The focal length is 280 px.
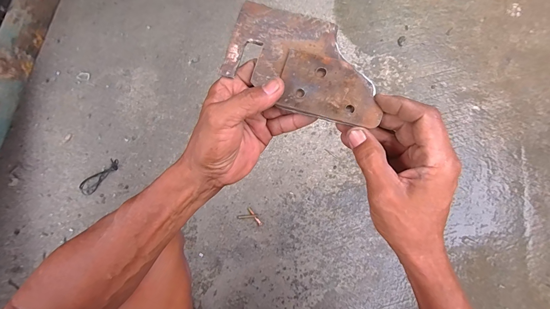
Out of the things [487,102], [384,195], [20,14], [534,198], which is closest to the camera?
[384,195]

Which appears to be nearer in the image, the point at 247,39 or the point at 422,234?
the point at 422,234

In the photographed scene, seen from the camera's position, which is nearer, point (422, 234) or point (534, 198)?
point (422, 234)

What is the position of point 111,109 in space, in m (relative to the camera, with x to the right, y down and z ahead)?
(-0.458, -0.126, 0.788)

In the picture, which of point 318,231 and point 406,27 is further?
point 406,27

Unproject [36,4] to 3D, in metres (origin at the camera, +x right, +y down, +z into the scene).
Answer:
(-0.451, -0.283, 0.531)

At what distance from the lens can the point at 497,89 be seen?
0.804 m

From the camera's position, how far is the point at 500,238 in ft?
2.252

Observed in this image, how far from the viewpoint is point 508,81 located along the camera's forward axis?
2.668ft

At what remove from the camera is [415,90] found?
0.803m

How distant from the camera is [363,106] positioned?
0.825 feet

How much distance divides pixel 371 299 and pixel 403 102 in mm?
577

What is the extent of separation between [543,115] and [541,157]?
0.414 feet

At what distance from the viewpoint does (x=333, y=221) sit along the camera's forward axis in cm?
69.6

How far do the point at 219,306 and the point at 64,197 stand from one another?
1.576 feet

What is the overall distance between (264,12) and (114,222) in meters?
0.254

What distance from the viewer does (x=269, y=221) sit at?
2.285ft

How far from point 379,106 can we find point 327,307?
560 millimetres

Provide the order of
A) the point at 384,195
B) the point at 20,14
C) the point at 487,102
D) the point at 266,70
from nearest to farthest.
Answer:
1. the point at 384,195
2. the point at 266,70
3. the point at 20,14
4. the point at 487,102

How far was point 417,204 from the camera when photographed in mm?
224

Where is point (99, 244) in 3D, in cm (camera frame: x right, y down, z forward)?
(-17.3, 8.9, 27.8)

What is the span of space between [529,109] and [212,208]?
0.914 metres

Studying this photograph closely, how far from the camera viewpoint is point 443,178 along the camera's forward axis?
0.720 ft
